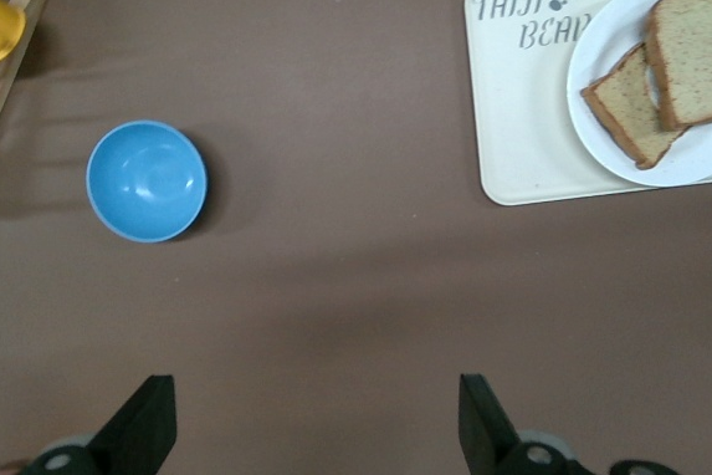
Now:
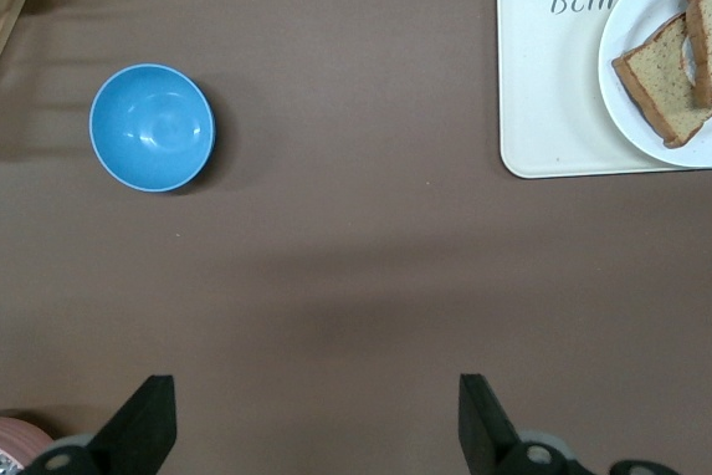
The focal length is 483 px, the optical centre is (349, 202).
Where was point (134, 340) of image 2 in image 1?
[140, 384]
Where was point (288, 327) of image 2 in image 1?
[289, 363]
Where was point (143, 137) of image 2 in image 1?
[139, 190]
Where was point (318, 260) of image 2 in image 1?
[314, 296]
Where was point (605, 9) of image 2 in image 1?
[571, 41]
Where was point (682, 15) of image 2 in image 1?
[643, 45]
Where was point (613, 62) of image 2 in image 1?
[581, 92]
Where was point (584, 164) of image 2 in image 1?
[562, 189]
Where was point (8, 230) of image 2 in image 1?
[12, 285]
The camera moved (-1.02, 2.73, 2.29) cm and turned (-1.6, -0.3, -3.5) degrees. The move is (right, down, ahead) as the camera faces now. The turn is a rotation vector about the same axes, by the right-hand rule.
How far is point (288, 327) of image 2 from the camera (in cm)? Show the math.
Match in image 1: (289, 363)
Lens distortion: small
Without the rotation = (289, 363) rotated by (1.6, 0.3, 3.5) degrees = (283, 344)
Disparity in y = 344 − 327 = 17 px
Pixels from centre = 344 − 202 = 142 px
Depth = (focal length × move down − pixels from centre × move ahead) / disparity = (483 × 2.73 − 142 × 2.29) / 17 = (1318.59 − 325.18) / 17 = 993.41 / 17 = 58.4 cm
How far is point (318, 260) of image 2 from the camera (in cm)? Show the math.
Match in image 1: (314, 296)
Lens distortion: small
Without the rotation = (314, 296) rotated by (1.6, 0.3, 3.5) degrees = (311, 280)
Disparity in y = 280 − 260 = 20 px
Pixels from centre = 280 − 202 = 78 px
Depth = (focal length × move down − pixels from centre × move ahead) / disparity = (483 × 2.73 − 78 × 2.29) / 20 = (1318.59 − 178.62) / 20 = 1139.97 / 20 = 57.0 cm
